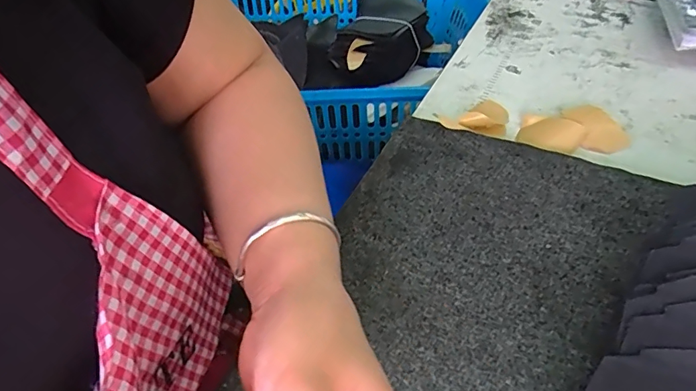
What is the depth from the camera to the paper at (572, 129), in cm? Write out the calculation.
Edge pixels: (514, 139), (630, 139)
Actual size across the line of sight ≈ 10.2 cm
Apparent size = 630 − 514 = 116 px
Focal length ≈ 480 px
Depth = focal length × actual size / apparent size = 480 × 10.2 / 116 = 42.2 cm
